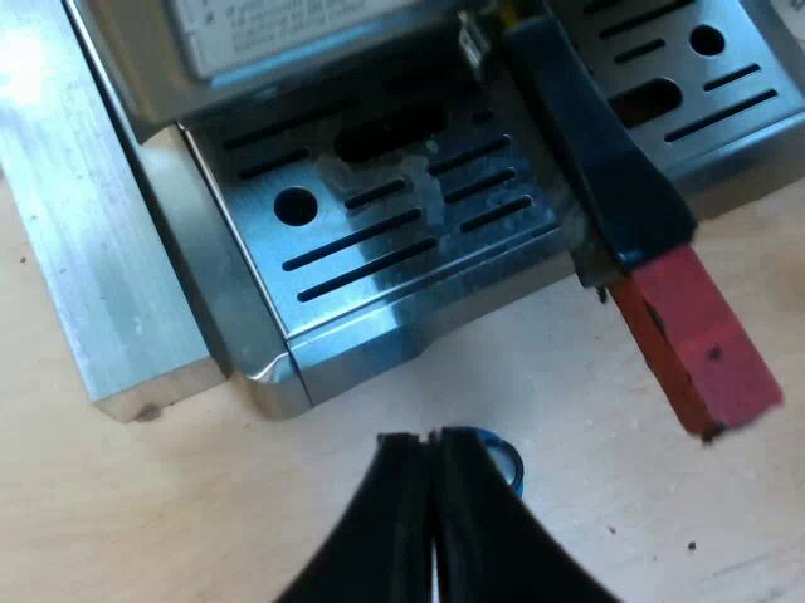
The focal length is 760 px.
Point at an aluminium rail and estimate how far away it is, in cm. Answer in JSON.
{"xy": [88, 251], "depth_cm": 32.9}
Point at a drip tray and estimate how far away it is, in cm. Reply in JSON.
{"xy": [390, 239], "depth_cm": 33.8}
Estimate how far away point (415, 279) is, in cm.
33.4
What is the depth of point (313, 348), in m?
0.322
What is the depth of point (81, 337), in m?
0.319
